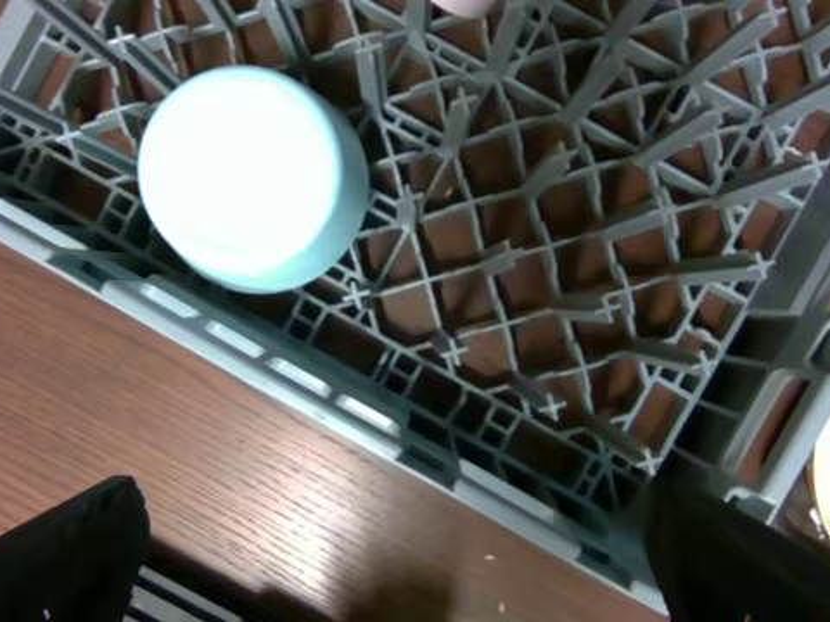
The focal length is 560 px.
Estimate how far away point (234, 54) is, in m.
0.345
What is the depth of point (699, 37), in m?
0.341
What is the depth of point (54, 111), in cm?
34.0
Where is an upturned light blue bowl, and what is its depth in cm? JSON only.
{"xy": [251, 178], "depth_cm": 26.4}
